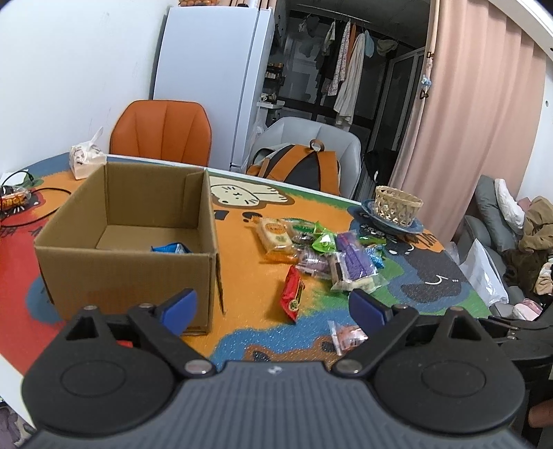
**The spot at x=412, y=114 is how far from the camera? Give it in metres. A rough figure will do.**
1.5 m.

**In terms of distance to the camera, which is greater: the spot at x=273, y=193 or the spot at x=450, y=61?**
The spot at x=450, y=61.

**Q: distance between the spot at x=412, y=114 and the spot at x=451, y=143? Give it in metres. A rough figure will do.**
0.4 m.

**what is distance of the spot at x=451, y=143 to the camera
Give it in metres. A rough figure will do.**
1.5 m.

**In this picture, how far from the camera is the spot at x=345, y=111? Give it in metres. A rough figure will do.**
2.4 m.

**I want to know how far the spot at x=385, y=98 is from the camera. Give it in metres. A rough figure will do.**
2.8 m.

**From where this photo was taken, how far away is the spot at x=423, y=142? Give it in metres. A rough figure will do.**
1.5 m.

